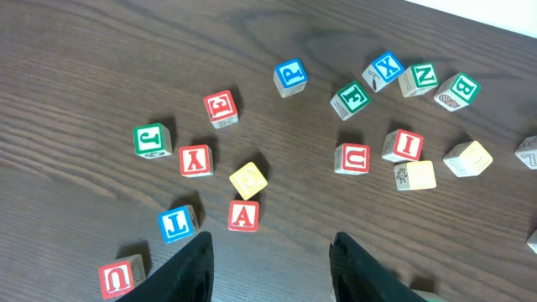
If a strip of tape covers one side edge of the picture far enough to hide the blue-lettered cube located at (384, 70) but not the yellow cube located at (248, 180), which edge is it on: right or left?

right

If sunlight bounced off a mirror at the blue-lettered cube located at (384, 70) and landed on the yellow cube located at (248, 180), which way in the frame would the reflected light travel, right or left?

left

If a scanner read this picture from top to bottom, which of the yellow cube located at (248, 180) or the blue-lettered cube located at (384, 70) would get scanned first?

the blue-lettered cube

